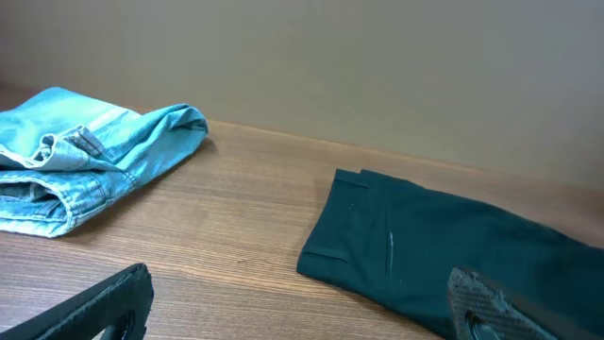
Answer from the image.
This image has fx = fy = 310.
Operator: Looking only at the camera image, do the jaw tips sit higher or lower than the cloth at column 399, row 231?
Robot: Lower
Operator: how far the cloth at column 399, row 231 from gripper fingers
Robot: 34.0 centimetres
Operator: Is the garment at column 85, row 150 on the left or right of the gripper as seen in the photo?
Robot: Left
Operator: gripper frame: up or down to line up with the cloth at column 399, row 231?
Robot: Down
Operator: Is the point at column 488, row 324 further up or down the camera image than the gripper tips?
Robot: Down
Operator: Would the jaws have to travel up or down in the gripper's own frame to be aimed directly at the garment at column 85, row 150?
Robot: Down
